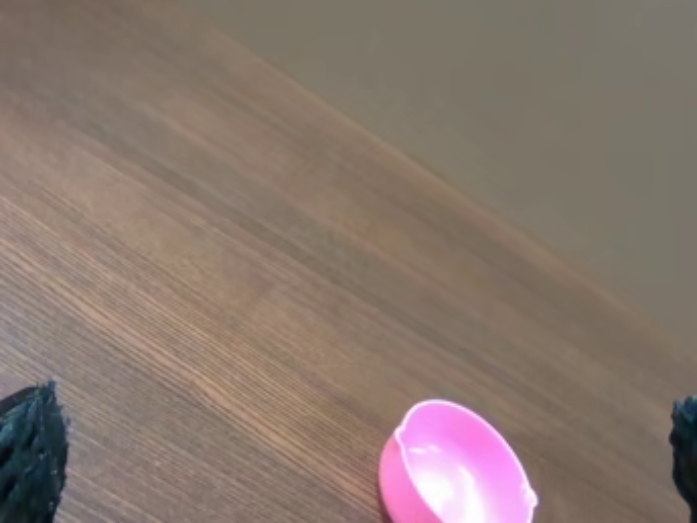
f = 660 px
What's the sideways correction so the jaws line up with the pink scoop?

Right 1.4 inches

Tell me the distance from the camera to the pink scoop.

12.4 inches

Should the arm shift up or down, in the image from its camera, to be aimed at the pink scoop?

Down

